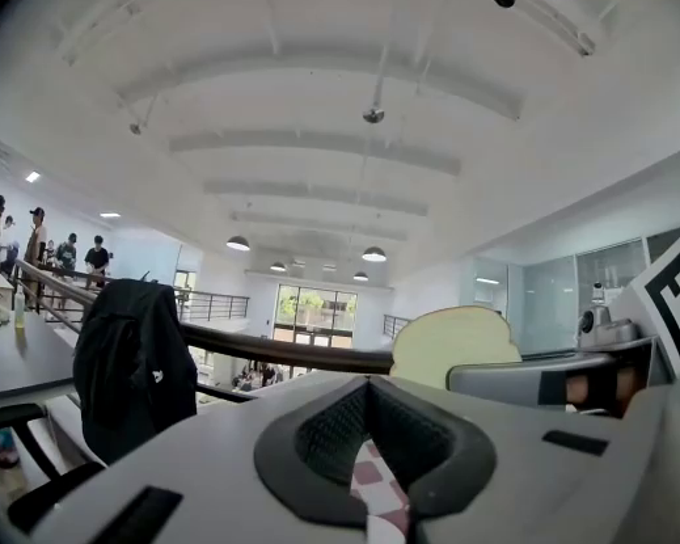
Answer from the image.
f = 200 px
Of the spot at [465, 434] and the spot at [529, 138], the camera is closer to the spot at [465, 434].
Weighing the spot at [544, 260] against the spot at [485, 133] for camera distance, the nearer is the spot at [485, 133].
In this image, the depth of the spot at [392, 180] is roughly 3.43 m.
From where the picture was taken, the spot at [300, 416] is about 0.06 m away.
The z-distance from the camera to the spot at [461, 287] is 2.96 m.
A string stretched from the spot at [544, 260] to the spot at [300, 416] would measure 4.65 m.
